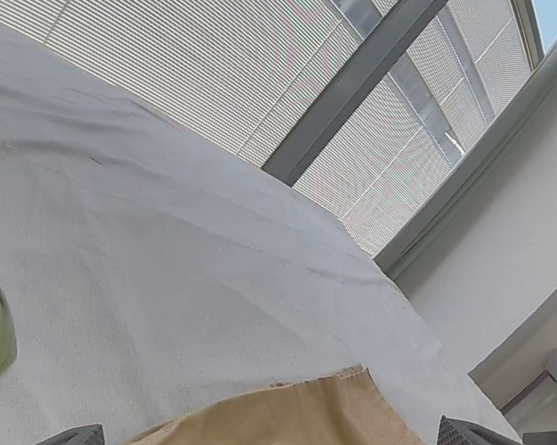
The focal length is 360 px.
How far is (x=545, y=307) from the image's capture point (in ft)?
5.699

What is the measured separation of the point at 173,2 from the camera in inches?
40.05

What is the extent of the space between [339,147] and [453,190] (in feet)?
2.695

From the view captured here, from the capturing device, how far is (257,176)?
1.243 metres

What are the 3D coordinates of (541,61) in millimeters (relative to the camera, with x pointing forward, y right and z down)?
(1934, 1714, -1077)

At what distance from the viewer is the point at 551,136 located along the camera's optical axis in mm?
1830

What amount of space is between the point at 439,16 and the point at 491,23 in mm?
470

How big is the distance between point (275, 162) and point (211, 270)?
1163 millimetres

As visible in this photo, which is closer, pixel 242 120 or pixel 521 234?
pixel 242 120

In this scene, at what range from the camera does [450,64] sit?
1662 mm

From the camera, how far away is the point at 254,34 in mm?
1224

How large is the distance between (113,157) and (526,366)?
270.8 centimetres

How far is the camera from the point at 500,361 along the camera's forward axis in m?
1.992

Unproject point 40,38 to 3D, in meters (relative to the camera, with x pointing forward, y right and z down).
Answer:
(0.870, -0.693, -0.558)

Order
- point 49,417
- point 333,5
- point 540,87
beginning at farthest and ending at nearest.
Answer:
point 540,87, point 333,5, point 49,417

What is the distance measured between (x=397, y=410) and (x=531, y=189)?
6.304 feet

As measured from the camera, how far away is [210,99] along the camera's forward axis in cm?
129.8

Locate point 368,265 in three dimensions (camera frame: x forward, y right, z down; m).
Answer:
(1.342, 0.346, 0.163)

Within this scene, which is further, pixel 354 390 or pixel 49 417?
pixel 354 390

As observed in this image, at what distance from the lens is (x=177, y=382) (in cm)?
27.9

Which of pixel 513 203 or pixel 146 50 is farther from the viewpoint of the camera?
pixel 513 203

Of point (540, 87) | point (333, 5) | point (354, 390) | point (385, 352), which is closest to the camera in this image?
point (354, 390)

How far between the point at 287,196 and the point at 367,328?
2.298 ft
